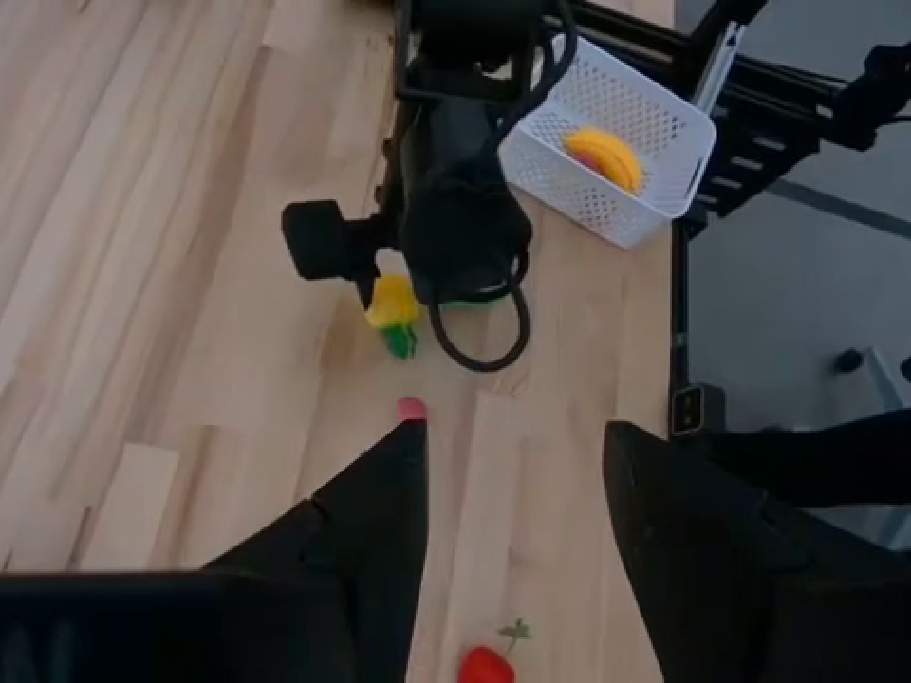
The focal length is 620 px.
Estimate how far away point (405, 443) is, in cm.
9.5
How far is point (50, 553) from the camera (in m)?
0.440
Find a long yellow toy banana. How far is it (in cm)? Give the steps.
Pixel: (594, 145)
Edge pixels: (571, 132), (642, 177)
Size in pixels = √((642 - 571)² + (177 - 132)²) = 84 px
Actual size ≈ 9.0 cm
Depth = focal length · actual size / size in pixels = 620 · 9.0 / 84 = 66.4 cm
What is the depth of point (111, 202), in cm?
53.8
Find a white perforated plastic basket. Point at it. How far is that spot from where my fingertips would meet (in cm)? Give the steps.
Where the fingertips would meet: pixel (518, 455), depth ≈ 11.0 cm
White perforated plastic basket: pixel (606, 97), depth ≈ 67.0 cm
Ahead = object depth - fingertip depth = 67.0 - 11.0 = 56.0 cm
Right of the fingertips ≈ 14.8 cm
Down from the fingertips ≈ -29.3 cm
Straight-line distance = √(ahead² + right² + down²) = √(56.0² + 14.8² + (-29.3)²) = 64.9 cm
